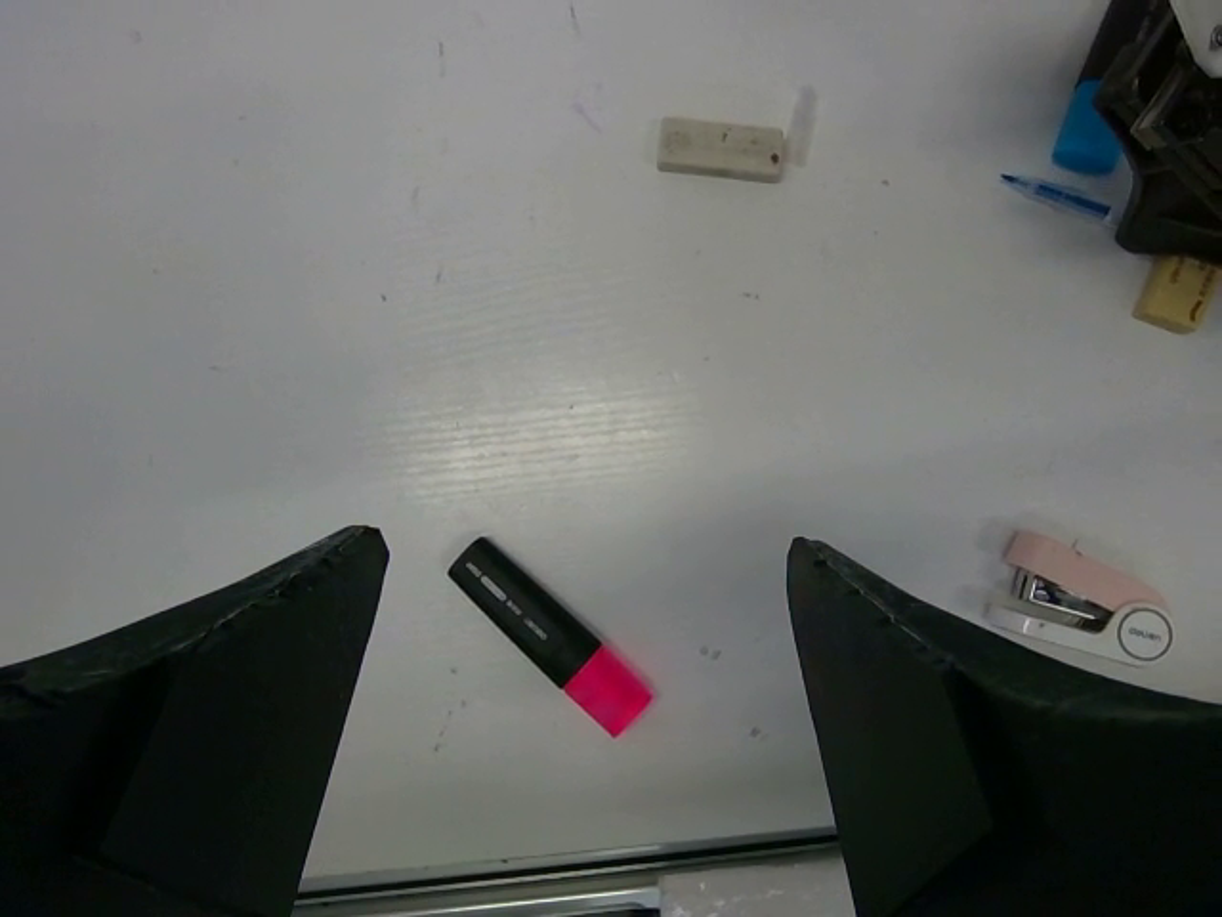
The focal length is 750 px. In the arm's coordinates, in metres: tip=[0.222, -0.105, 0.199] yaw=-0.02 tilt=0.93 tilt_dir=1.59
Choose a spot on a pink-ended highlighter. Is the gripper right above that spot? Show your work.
Pink-ended highlighter: pixel (527, 616)
Where the gripper would land: (622, 523)
Offset right in the image ≈ -0.041 m
Offset up in the image ≈ -0.041 m
Image right, in the arm's axes = (cos(yaw), sin(yaw)) = (cos(-0.02), sin(-0.02)) = (1.000, -0.020)
Image up, in the arm's axes = (-sin(yaw), cos(yaw)) = (0.020, 1.000)
Move = offset right × image right + offset up × image up = -0.041 × (1.000, -0.020) + (-0.041) × (0.020, 1.000) = (-0.042, -0.040) m
Target = tip + move = (0.222, -0.105) + (-0.042, -0.040) = (0.180, -0.145) m
Distance to move = √((-0.042)² + (-0.040)²) = 0.058 m
Lined up (within 0.02 m)? 0.058 ≥ 0.02, so no
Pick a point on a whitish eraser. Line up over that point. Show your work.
Whitish eraser: pixel (694, 148)
Where the gripper would land: (622, 523)
Offset right in the image ≈ 0.031 m
Offset up in the image ≈ 0.165 m
Image right, in the arm's axes = (cos(yaw), sin(yaw)) = (cos(-0.02), sin(-0.02)) = (1.000, -0.020)
Image up, in the arm's axes = (-sin(yaw), cos(yaw)) = (0.020, 1.000)
Move = offset right × image right + offset up × image up = 0.031 × (1.000, -0.020) + 0.165 × (0.020, 1.000) = (0.034, 0.164) m
Target = tip + move = (0.222, -0.105) + (0.034, 0.164) = (0.256, 0.059) m
Distance to move = √(0.034² + 0.164²) = 0.167 m
Lined up to begin with (within 0.02 m)? 0.167 ≥ 0.02, so no
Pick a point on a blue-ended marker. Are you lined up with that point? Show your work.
Blue-ended marker: pixel (1075, 201)
Where the gripper would land: (622, 523)
Offset right in the image ≈ 0.197 m
Offset up in the image ≈ 0.142 m
Image right, in the arm's axes = (cos(yaw), sin(yaw)) = (cos(-0.02), sin(-0.02)) = (1.000, -0.020)
Image up, in the arm's axes = (-sin(yaw), cos(yaw)) = (0.020, 1.000)
Move = offset right × image right + offset up × image up = 0.197 × (1.000, -0.020) + 0.142 × (0.020, 1.000) = (0.200, 0.138) m
Target = tip + move = (0.222, -0.105) + (0.200, 0.138) = (0.422, 0.033) m
Distance to move = √(0.200² + 0.138²) = 0.243 m
Lined up (within 0.02 m)? 0.243 ≥ 0.02, so no
